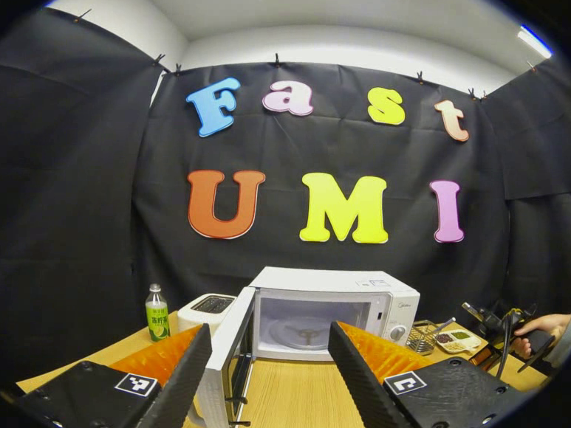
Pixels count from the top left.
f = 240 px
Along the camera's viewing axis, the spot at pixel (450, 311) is 73.8cm out.
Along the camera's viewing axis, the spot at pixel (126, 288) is 71.4cm out.
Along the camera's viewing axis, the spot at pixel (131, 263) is 75.4cm out.
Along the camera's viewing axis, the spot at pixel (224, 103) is 90.1cm out.
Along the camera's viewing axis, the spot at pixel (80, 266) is 55.7cm out.
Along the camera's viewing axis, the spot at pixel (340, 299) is 45.7cm out.
